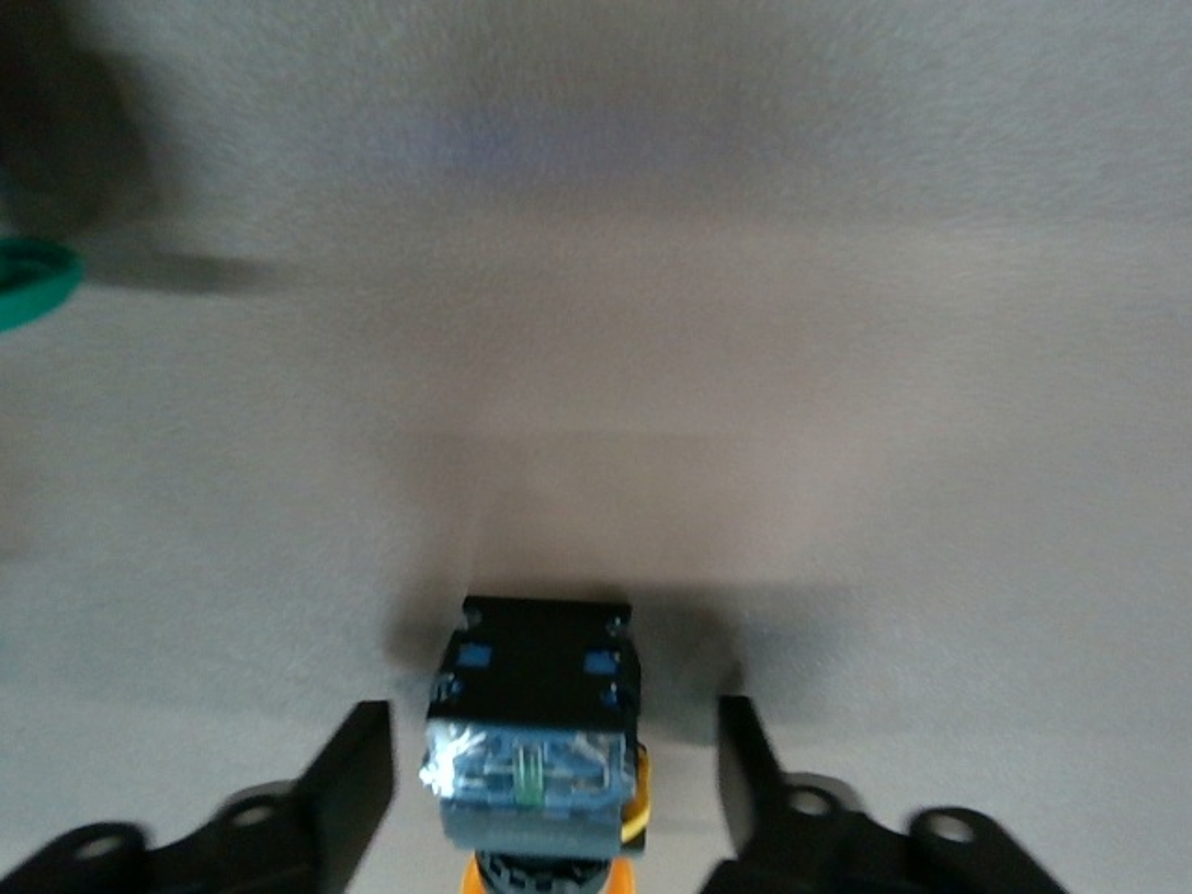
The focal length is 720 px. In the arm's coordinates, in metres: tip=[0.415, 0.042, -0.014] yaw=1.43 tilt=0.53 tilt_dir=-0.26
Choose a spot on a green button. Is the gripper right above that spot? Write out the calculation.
Green button: at (40, 270)
Going straight down, the gripper lands at: (556, 728)
Gap right in the image: about -0.056 m
Gap up in the image: about 0.114 m
Image right, in the arm's axes = (cos(yaw), sin(yaw)) = (cos(1.43), sin(1.43)) = (0.140, 0.990)
Image up, in the arm's axes = (-sin(yaw), cos(yaw)) = (-0.990, 0.140)
Move = gap right * image right + gap up * image up = -0.056 * (0.140, 0.990) + 0.114 * (-0.990, 0.140) = (-0.121, -0.039) m
Goal = tip + move = (0.415, 0.042) + (-0.121, -0.039) = (0.294, 0.003) m
Distance to move = sqrt((-0.121)^2 + (-0.039)^2) = 0.127 m
Lined up (within 0.02 m)? 0.127 >= 0.02, so no
